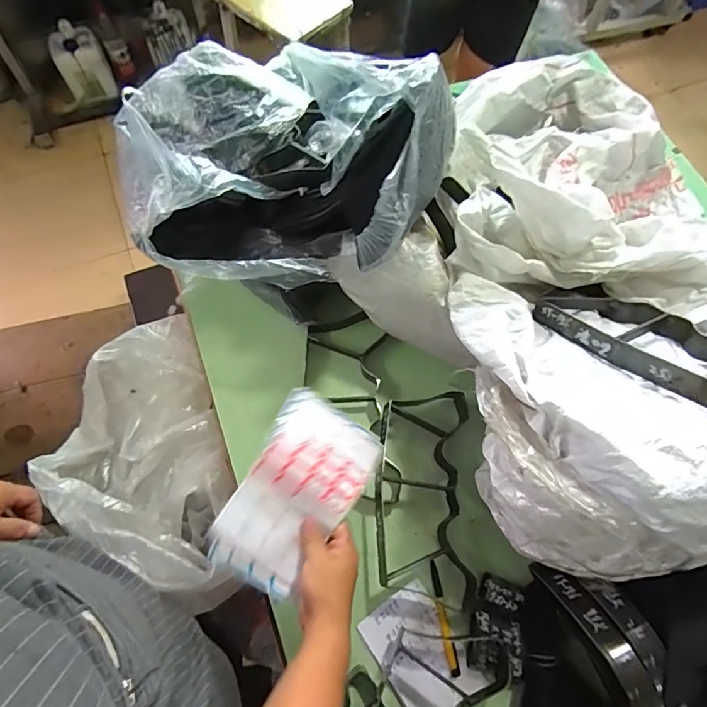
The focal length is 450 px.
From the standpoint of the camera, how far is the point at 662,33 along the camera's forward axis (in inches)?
83.70

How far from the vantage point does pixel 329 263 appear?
60.5 centimetres

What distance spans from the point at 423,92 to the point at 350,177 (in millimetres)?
124

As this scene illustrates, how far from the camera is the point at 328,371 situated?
73.4 centimetres

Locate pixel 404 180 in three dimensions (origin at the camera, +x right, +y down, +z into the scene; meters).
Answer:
(0.056, -0.192, 0.506)

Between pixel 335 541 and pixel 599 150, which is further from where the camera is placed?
pixel 599 150

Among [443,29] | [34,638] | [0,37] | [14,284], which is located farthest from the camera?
[0,37]

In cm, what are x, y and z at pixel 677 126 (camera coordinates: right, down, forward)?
(143.5, -100.6, 201.1)

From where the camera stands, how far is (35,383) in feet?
4.362

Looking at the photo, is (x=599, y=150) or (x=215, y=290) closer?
(x=599, y=150)

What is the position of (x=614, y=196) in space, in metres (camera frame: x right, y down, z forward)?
(0.391, -0.235, 0.681)

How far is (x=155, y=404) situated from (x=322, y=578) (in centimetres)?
44.3

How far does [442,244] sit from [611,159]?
283 mm

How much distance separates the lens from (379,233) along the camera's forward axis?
49.4 centimetres

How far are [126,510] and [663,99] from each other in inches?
105.33

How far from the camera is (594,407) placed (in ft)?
1.502

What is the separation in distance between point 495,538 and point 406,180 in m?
0.495

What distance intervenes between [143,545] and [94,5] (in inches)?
81.24

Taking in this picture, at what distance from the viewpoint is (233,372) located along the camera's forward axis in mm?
741

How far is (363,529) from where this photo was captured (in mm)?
644

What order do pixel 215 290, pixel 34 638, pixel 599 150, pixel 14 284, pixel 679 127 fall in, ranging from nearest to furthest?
pixel 34 638
pixel 599 150
pixel 215 290
pixel 14 284
pixel 679 127

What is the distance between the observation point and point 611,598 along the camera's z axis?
545 mm

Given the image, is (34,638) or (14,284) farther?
(14,284)
